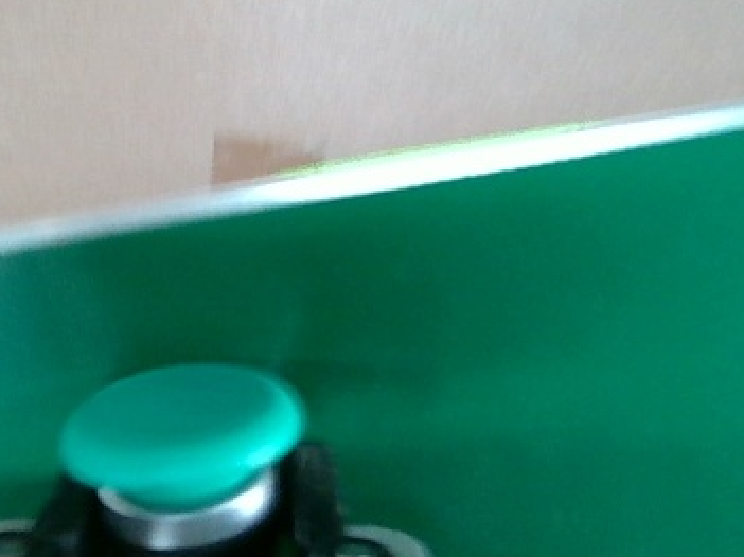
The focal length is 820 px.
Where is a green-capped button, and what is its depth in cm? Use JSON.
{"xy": [181, 437], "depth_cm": 12.9}
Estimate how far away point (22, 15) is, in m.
0.219
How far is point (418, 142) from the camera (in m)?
0.212
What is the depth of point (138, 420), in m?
0.135
